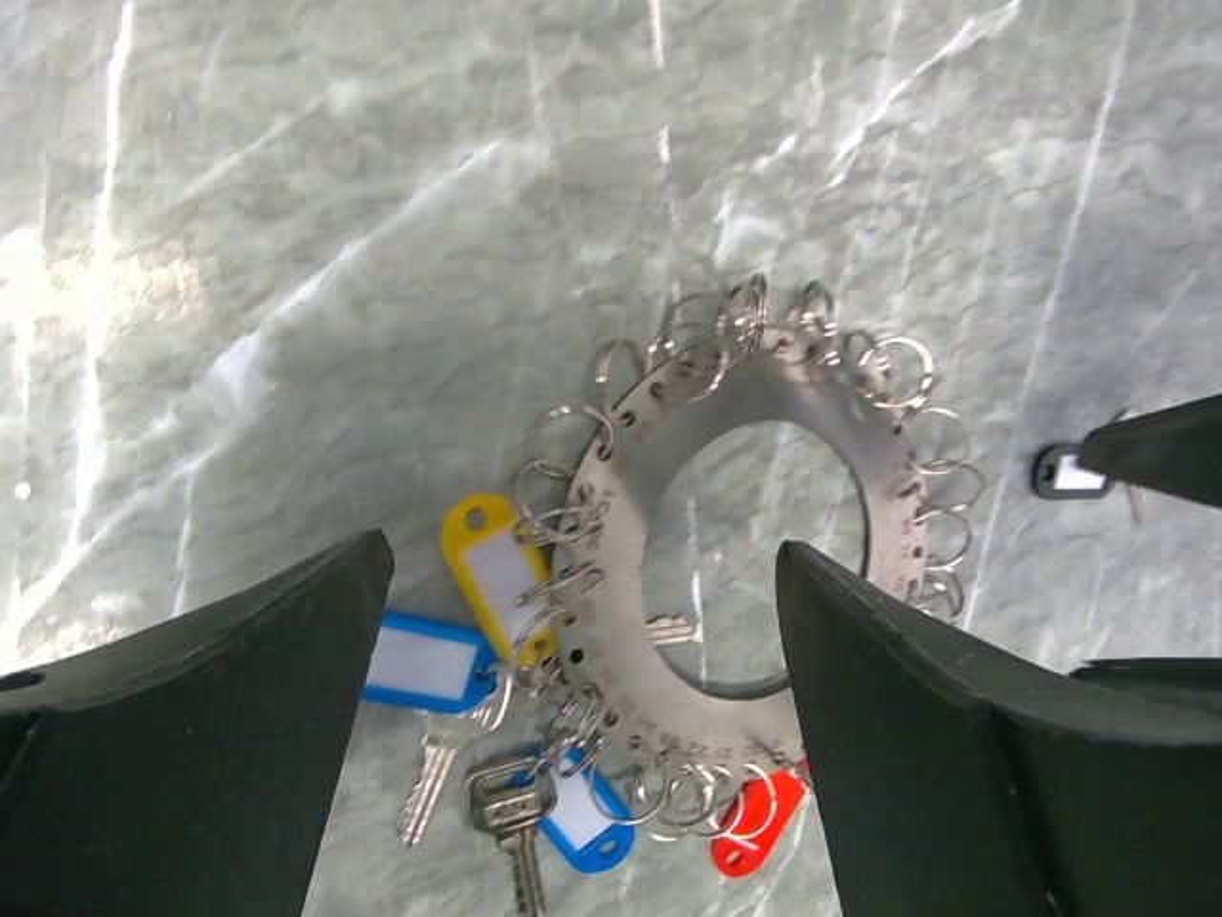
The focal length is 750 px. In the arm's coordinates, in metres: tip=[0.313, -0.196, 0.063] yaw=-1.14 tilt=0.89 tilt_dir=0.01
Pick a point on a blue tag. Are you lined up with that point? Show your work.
Blue tag: at (426, 663)
Going straight down, the gripper lands at: (499, 514)
Gap right in the picture ≈ -0.019 m
Gap up in the picture ≈ -0.037 m
Picture right, in the arm's axes = (cos(yaw), sin(yaw)) = (cos(-1.14), sin(-1.14)) = (0.418, -0.909)
Picture up, in the arm's axes = (-sin(yaw), cos(yaw)) = (0.909, 0.418)
Move = gap right × picture right + gap up × picture up = -0.019 × (0.418, -0.909) + (-0.037) × (0.909, 0.418) = (-0.042, 0.002) m
Goal = tip + move = (0.313, -0.196) + (-0.042, 0.002) = (0.271, -0.194) m
Distance to move = √((-0.042)² + 0.002²) = 0.042 m
Lined up (within 0.02 m)? 0.042 ≥ 0.02, so no
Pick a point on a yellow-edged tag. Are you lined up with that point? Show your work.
Yellow-edged tag: at (493, 568)
Going straight down, the gripper lands at: (499, 514)
Gap right in the picture ≈ -0.002 m
Gap up in the picture ≈ -0.013 m
Picture right, in the arm's axes = (cos(yaw), sin(yaw)) = (cos(-1.14), sin(-1.14)) = (0.418, -0.909)
Picture up, in the arm's axes = (-sin(yaw), cos(yaw)) = (0.909, 0.418)
Move = gap right × picture right + gap up × picture up = -0.002 × (0.418, -0.909) + (-0.013) × (0.909, 0.418) = (-0.013, -0.004) m
Goal = tip + move = (0.313, -0.196) + (-0.013, -0.004) = (0.300, -0.200) m
Distance to move = √((-0.013)² + (-0.004)²) = 0.014 m
Lined up (within 0.02 m)? 0.014 < 0.02, so yes
